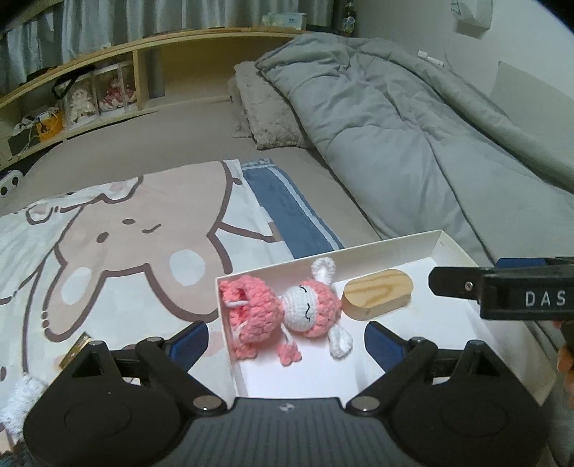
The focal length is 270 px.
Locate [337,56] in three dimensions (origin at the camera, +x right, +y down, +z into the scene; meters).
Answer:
(0.141, -0.553, 0.554)

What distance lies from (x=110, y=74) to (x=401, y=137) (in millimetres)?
1053

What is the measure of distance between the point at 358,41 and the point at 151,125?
0.744 meters

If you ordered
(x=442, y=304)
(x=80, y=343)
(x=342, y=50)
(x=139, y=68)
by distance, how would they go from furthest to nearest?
(x=139, y=68) > (x=342, y=50) > (x=442, y=304) > (x=80, y=343)

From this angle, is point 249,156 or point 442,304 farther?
point 249,156

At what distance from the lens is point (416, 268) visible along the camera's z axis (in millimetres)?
344

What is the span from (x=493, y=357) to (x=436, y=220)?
32.8cm

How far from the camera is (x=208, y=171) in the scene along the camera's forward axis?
468mm

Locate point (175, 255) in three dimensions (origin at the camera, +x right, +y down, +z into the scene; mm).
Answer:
(-147, -7, 338)

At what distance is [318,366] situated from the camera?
0.801ft

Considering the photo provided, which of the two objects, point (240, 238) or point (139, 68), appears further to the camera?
point (139, 68)

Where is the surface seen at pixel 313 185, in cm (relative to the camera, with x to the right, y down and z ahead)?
(5.5, -15.1, 51.8)

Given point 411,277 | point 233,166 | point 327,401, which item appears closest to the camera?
point 327,401

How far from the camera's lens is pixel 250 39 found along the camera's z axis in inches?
34.55

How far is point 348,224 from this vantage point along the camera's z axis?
0.437 meters

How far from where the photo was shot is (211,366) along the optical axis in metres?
0.243

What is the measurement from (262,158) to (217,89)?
0.681 m

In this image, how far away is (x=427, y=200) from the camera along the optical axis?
14.05 inches

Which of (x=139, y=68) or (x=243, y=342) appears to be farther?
(x=139, y=68)

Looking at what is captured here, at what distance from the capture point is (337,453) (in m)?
0.043

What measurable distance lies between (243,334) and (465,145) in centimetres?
46.6

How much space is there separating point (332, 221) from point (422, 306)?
20.6cm

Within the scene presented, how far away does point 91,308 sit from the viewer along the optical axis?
266 mm
